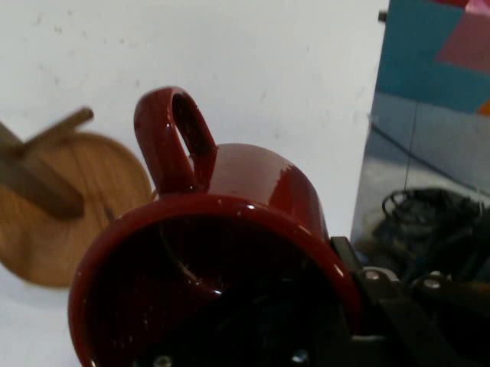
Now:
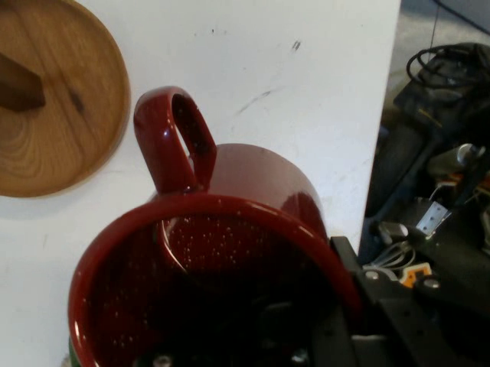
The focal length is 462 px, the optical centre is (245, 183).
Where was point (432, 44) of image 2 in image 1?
[405, 187]
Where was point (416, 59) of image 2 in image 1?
[389, 198]
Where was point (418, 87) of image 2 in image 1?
[393, 223]
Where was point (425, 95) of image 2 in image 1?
[399, 229]
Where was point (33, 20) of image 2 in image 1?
[83, 153]
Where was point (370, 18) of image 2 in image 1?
[337, 163]
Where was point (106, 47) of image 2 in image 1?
[137, 175]
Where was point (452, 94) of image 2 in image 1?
[423, 230]
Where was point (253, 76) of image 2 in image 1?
hidden
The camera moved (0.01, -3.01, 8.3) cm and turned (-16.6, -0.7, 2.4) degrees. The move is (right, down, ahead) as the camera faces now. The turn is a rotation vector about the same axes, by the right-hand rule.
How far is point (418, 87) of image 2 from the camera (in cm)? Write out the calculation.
Same point in image 1: (393, 223)
Lens distortion: small
Corrected for the turn = (393, 223) rotated by (16.6, 0.7, -2.4) degrees = (401, 81)
Parallax in x = 401 - 418 = -17 px
Pixels from centre = 401 - 245 = 156 px
Depth = (focal length × move right - pixels from centre × move ahead) / parallax = (462 × 0.01 - 156 × 8.3) / (-17) = (4.62 - 1294.8) / (-17) = -1290.18 / (-17) = 75.9 cm
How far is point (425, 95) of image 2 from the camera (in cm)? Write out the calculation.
Same point in image 1: (399, 229)
Lens distortion: small
Corrected for the turn = (399, 229) rotated by (16.6, 0.7, -2.4) degrees = (407, 87)
Parallax in x = 407 - 425 = -18 px
Pixels from centre = 407 - 245 = 162 px
Depth = (focal length × move right - pixels from centre × move ahead) / parallax = (462 × 0.01 - 162 × 8.3) / (-18) = (4.62 - 1344.6) / (-18) = -1339.98 / (-18) = 74.4 cm
